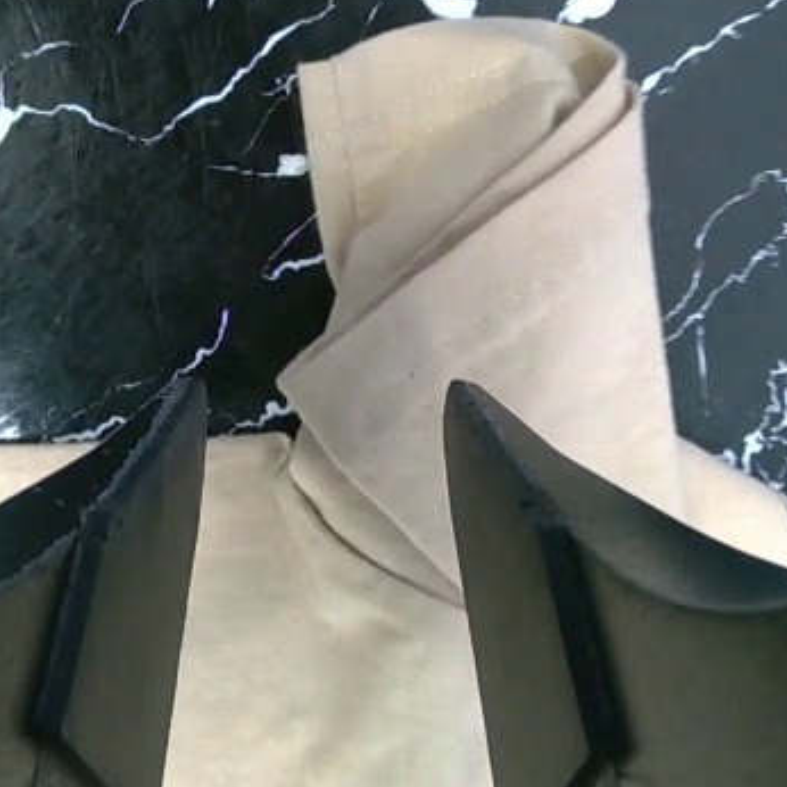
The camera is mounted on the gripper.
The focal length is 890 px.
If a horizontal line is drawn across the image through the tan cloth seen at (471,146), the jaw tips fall below it.
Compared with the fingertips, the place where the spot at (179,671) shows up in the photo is lower.
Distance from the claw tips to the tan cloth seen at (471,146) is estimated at 6 centimetres.
